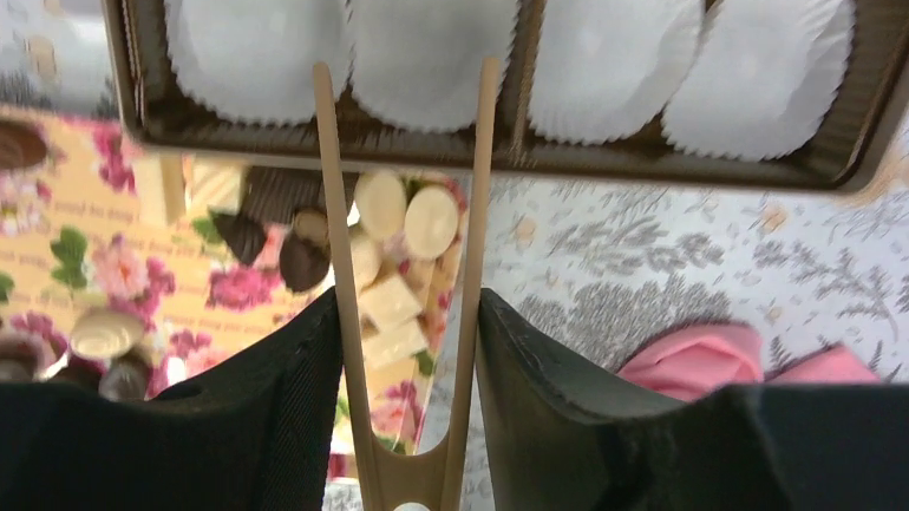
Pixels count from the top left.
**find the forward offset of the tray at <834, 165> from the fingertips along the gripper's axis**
0.091m

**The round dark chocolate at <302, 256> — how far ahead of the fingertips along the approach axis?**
0.076m

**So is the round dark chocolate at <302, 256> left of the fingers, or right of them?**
left

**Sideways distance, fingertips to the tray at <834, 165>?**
0.194m to the right

